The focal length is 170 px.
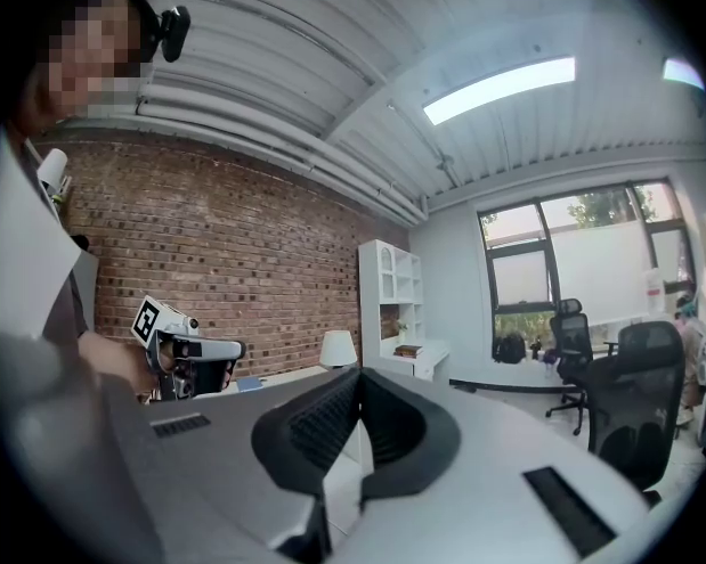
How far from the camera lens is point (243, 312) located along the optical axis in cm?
111.4

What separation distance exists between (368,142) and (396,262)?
4.843ft

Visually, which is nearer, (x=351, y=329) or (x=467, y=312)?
(x=351, y=329)

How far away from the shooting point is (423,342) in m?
2.033

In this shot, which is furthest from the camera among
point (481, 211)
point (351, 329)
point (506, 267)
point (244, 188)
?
point (481, 211)

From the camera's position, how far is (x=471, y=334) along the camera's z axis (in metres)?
2.022

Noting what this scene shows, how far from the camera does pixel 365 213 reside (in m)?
2.165

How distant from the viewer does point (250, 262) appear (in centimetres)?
118.8

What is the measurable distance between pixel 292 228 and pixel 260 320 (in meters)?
0.821

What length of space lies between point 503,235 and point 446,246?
926 mm

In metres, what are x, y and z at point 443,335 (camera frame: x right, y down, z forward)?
(1.326, 0.793, 2.293)

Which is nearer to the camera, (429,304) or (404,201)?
(404,201)

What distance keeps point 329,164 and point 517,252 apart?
271.1 centimetres

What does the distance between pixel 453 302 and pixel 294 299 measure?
2116 mm

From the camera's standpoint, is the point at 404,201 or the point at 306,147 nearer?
the point at 306,147

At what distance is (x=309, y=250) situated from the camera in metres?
1.550

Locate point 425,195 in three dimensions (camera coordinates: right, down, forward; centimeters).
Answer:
(117.3, -141.6, 249.6)

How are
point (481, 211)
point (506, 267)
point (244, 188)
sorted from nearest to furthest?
point (244, 188) → point (506, 267) → point (481, 211)

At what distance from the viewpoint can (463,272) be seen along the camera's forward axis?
219.6 cm

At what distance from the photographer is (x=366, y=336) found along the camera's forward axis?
1.714 meters

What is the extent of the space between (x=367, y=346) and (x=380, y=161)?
2.137 metres

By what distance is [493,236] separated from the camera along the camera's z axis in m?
2.149

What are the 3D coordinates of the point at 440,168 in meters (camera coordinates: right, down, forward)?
(0.828, -1.100, 1.363)
